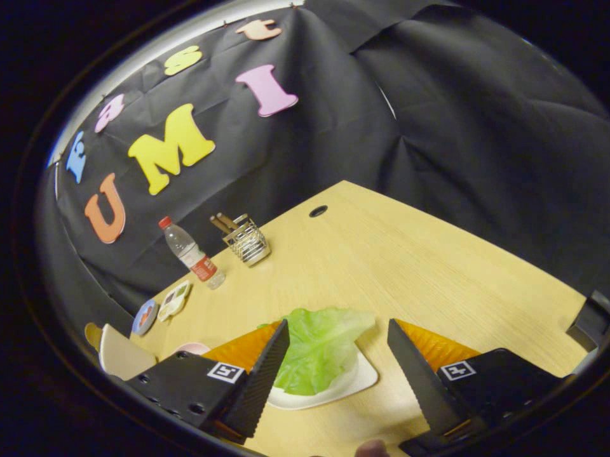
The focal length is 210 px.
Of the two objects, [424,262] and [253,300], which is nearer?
[424,262]

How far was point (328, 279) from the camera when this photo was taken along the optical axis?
12.09 inches

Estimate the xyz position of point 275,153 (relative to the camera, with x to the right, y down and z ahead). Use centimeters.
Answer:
(-13.0, -34.1, 77.0)

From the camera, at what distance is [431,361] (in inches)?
2.53

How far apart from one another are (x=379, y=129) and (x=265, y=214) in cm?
64.6

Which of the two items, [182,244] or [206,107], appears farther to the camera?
[206,107]

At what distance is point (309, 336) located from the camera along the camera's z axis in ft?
0.65

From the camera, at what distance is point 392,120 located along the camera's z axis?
707mm

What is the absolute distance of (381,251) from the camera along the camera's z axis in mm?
301

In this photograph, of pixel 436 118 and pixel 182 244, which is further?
pixel 436 118

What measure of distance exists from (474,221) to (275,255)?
0.72 m

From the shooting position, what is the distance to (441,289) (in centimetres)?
18.5

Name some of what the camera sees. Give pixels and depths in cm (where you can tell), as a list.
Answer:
- wooden table [415, 266]: 23.7 cm
- small white tray [358, 380]: 13.6 cm
- pale plate [122, 355]
- light green lettuce leaf [319, 345]: 17.8 cm
- wire holder [247, 240]
- plastic water bottle [192, 254]

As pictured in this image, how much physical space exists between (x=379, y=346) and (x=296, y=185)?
0.76 metres

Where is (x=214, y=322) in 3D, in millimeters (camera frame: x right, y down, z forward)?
(-201, 219, 353)

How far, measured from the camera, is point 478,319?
0.414 ft

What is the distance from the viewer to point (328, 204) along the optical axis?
1.898ft

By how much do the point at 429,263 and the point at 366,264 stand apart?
9.4cm
